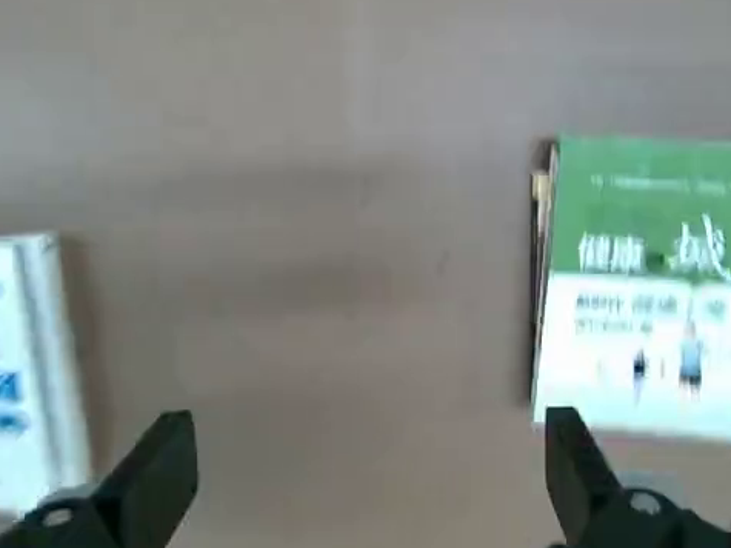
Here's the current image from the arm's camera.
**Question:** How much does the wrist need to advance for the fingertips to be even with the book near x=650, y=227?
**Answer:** 31.8 centimetres

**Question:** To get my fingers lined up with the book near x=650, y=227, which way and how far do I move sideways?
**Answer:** Right 19.9 centimetres

